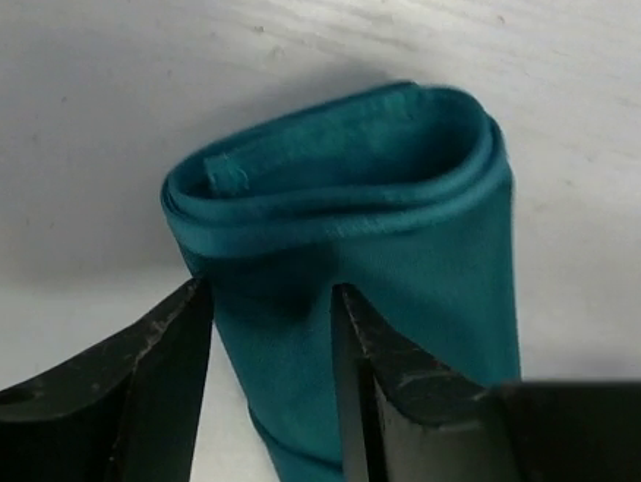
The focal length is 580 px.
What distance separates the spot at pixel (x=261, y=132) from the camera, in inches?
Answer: 5.6 inches
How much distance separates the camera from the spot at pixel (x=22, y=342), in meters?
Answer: 0.157 meters
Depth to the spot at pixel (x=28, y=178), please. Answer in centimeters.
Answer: 13.7 centimeters
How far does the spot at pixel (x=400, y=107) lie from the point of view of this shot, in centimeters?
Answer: 14.9 centimeters
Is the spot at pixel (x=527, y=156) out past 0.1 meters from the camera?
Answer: Yes
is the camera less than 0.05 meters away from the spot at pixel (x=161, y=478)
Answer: No
